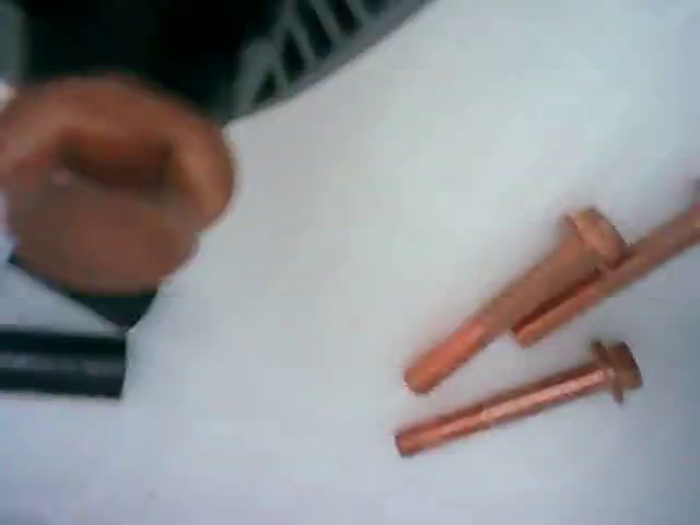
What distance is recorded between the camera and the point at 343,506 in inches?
8.70

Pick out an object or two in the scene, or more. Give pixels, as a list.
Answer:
- bolt (109, 186)

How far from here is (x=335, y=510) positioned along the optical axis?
220 mm

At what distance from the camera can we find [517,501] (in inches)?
8.63
